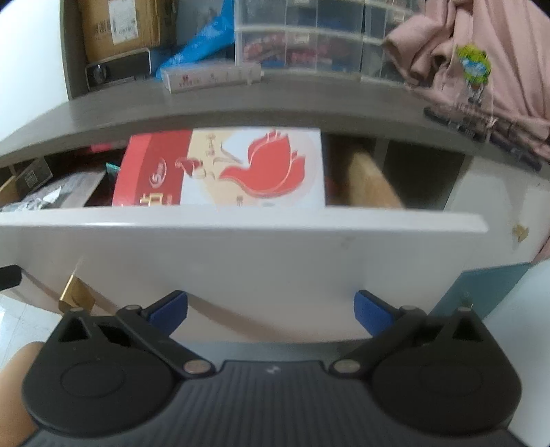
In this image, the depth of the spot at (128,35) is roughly 16 inches.
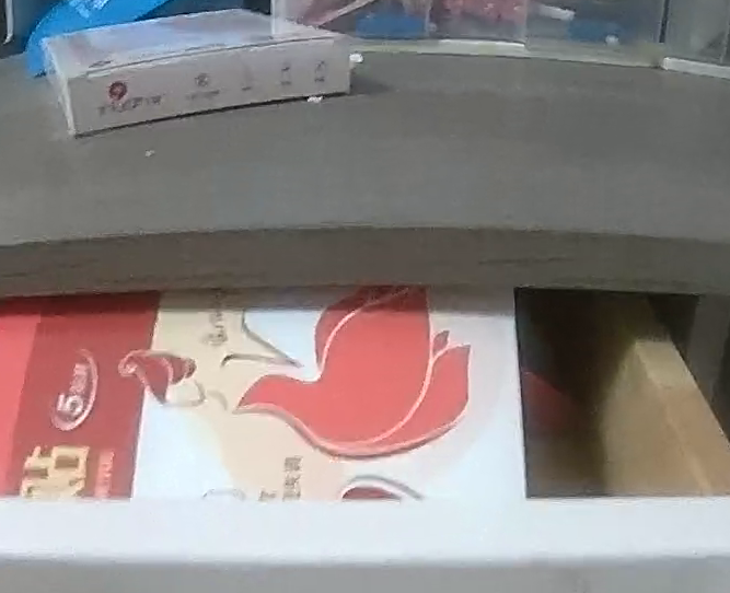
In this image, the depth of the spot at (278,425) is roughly 8 inches.
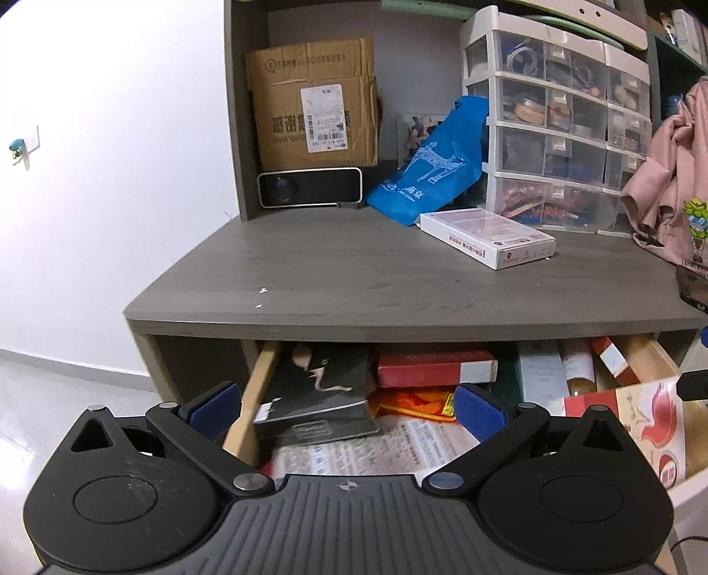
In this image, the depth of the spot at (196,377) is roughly 15 inches.
